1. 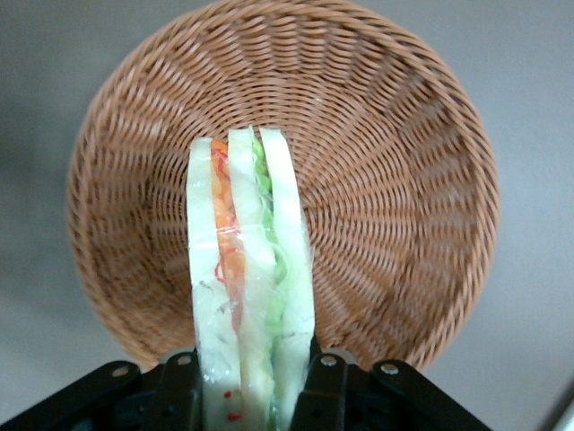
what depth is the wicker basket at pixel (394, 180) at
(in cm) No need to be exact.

About 27 cm.

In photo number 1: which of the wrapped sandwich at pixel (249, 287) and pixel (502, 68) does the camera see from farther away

Pixel (502, 68).

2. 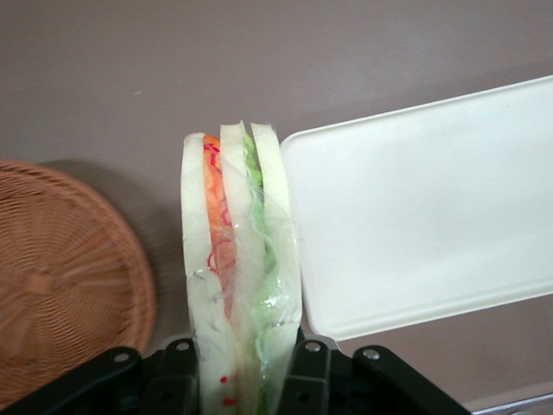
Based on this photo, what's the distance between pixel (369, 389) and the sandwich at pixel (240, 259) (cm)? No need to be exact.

About 6 cm.

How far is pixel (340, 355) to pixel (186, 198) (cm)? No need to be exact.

About 9 cm.

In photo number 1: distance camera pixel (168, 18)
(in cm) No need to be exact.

About 27 cm.

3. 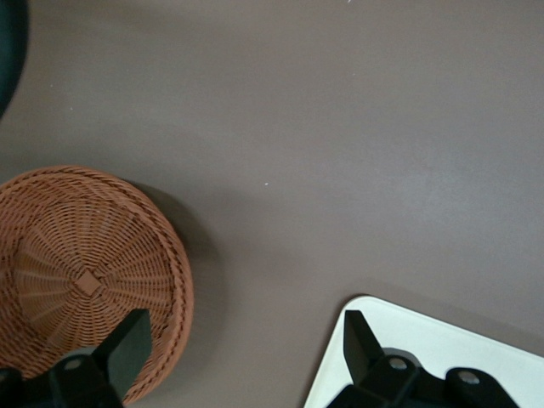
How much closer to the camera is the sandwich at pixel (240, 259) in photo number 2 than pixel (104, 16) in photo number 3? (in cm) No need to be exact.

27 cm.

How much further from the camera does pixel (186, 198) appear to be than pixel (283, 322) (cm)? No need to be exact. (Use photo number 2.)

About 3 cm.

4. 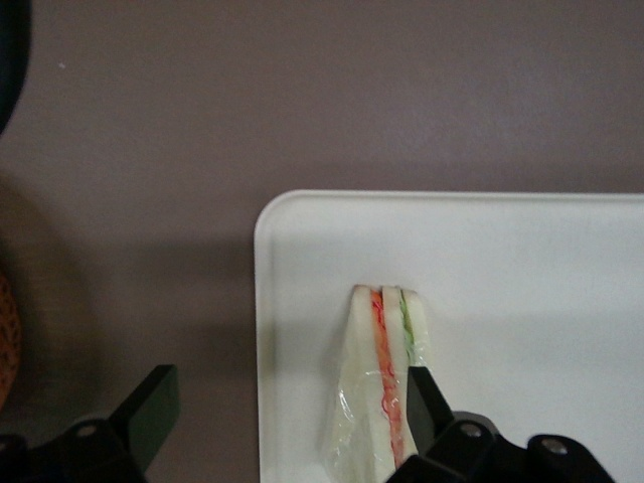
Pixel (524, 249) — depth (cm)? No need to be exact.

About 27 cm.

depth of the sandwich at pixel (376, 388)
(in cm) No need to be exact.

About 24 cm.

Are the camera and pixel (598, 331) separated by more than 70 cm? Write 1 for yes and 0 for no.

0

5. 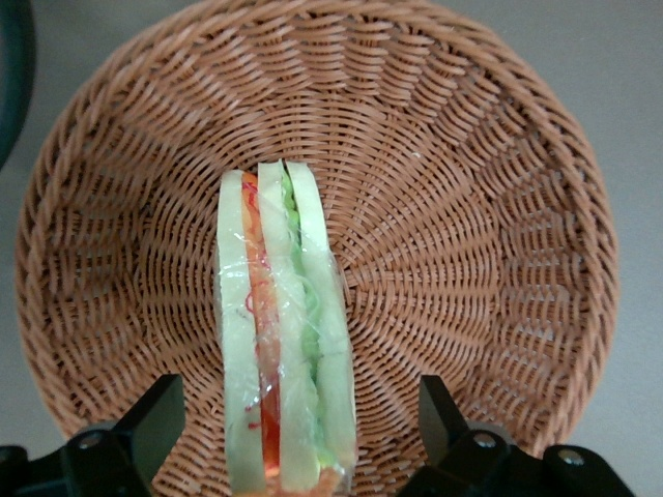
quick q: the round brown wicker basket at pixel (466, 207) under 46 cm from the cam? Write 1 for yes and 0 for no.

1

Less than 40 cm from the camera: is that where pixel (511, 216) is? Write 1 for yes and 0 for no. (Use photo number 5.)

1

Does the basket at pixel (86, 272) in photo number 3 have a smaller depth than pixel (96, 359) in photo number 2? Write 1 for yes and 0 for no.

0

